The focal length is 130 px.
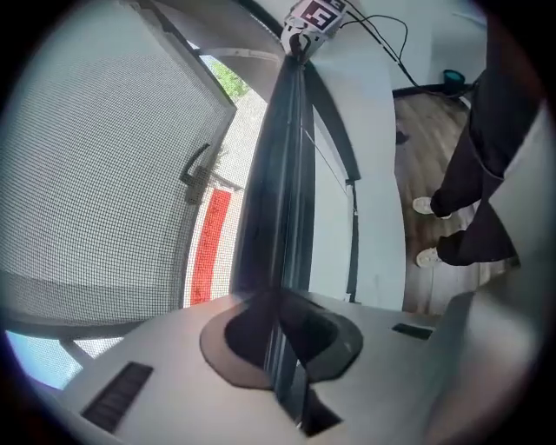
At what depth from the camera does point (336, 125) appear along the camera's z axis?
1.714 feet

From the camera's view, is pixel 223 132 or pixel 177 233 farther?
pixel 223 132

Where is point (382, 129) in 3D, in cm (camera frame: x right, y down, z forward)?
(54.2, -48.6, 49.1)

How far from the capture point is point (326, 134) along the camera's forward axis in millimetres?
571

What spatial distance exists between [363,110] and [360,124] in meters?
0.08

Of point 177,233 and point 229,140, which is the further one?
point 229,140

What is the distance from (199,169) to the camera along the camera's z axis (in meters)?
0.34

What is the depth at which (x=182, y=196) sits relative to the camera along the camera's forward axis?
0.31 m

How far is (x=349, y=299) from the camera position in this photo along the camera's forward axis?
2.374 ft

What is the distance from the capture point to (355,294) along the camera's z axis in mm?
720

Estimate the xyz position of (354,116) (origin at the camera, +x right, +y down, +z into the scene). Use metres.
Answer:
(0.355, -0.497, 0.470)

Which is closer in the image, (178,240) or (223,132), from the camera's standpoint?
(178,240)

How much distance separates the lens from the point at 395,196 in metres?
0.72

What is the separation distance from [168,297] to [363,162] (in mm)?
1153

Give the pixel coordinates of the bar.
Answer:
(287,175)

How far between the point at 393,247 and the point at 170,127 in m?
1.20

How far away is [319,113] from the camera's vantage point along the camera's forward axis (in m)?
0.47

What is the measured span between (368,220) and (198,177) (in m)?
0.98
